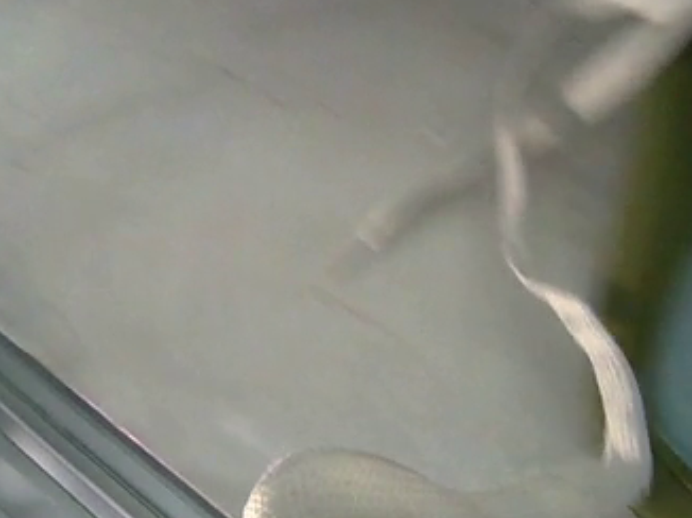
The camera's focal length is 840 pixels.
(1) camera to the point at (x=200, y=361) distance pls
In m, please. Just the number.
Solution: 0.325
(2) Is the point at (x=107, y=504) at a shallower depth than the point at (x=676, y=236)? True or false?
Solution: False.
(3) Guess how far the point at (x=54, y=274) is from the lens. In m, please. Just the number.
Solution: 0.360
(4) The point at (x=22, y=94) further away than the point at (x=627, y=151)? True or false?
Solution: True.
